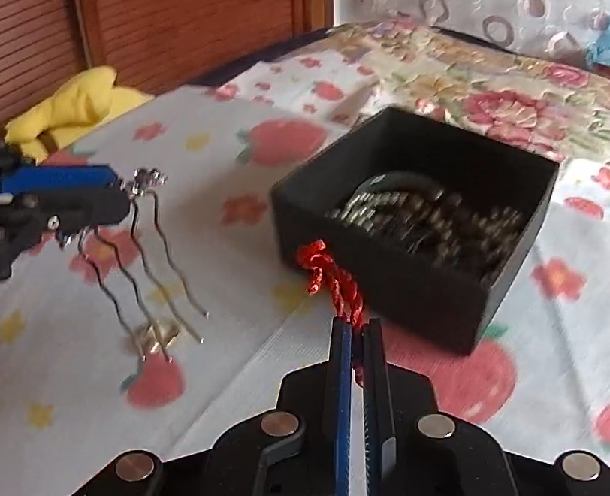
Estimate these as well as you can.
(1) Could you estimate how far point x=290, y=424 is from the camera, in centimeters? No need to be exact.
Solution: About 8 centimeters from the camera.
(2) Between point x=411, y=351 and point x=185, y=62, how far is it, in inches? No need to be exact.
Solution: roughly 41 inches
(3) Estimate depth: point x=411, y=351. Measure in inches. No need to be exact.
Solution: Maybe 9 inches.
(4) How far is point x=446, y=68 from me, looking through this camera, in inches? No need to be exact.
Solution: Roughly 47 inches.
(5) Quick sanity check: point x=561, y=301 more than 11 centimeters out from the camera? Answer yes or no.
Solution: yes
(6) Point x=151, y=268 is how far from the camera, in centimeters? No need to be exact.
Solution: The camera is 29 centimeters from point x=151, y=268.
